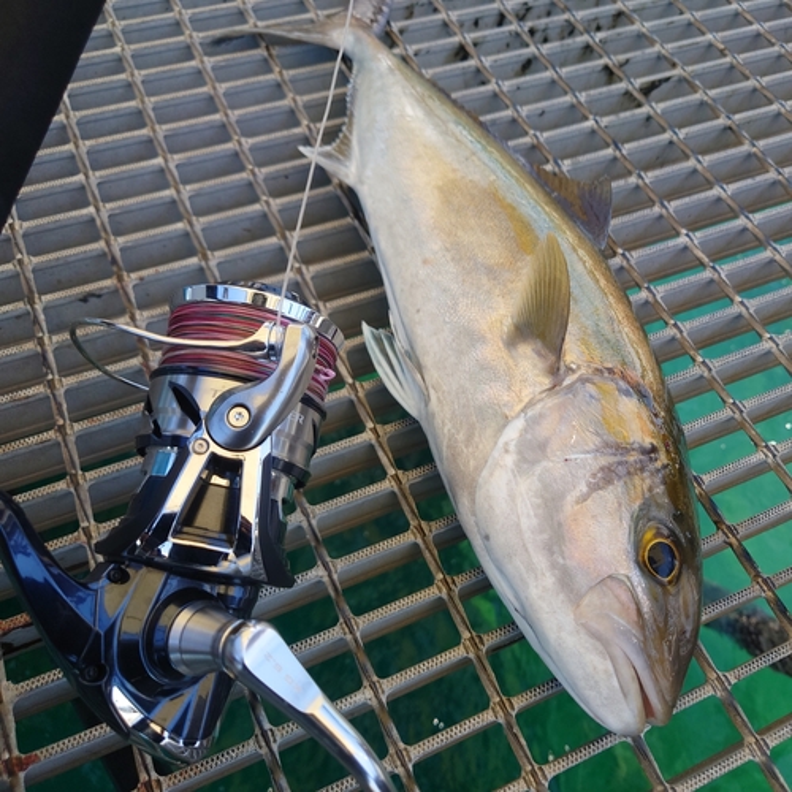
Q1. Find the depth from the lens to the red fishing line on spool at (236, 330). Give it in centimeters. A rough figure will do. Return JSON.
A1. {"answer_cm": 36}

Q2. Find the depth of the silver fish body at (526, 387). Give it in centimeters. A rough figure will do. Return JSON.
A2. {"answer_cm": 40}

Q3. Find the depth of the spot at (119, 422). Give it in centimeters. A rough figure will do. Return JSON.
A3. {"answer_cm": 43}

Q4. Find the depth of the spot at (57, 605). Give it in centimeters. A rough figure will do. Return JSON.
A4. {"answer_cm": 32}

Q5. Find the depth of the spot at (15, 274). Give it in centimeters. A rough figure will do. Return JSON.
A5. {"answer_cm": 45}

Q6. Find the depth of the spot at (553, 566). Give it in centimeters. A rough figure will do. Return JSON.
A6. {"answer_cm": 37}

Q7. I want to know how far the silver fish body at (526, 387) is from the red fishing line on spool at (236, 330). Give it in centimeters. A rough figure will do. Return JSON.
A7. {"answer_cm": 11}

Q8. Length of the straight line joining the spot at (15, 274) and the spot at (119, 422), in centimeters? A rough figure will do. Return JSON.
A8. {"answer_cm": 8}

